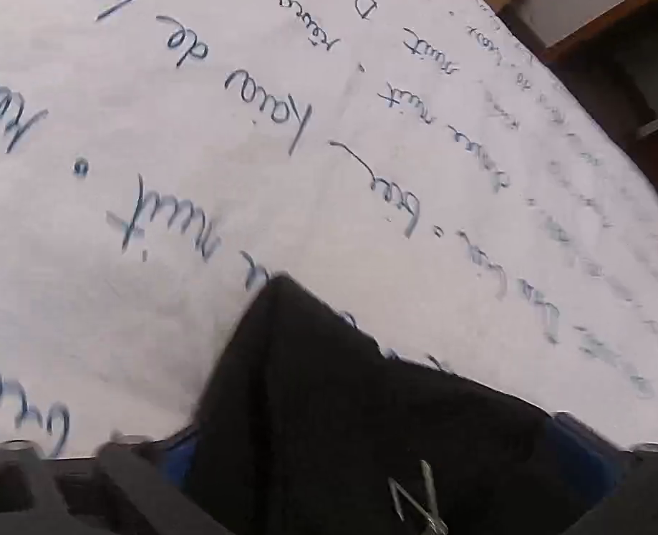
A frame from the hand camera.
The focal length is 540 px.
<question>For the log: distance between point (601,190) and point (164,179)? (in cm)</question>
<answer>39.0 centimetres</answer>
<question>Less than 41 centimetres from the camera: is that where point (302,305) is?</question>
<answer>Yes.</answer>
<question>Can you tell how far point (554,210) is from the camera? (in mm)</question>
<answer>It's about 345 millimetres away.</answer>
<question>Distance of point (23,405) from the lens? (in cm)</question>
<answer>I'd estimate 11.9 centimetres.</answer>
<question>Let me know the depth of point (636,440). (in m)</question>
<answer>About 0.305 metres.</answer>
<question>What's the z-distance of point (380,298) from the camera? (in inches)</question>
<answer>8.4 inches from the camera.</answer>
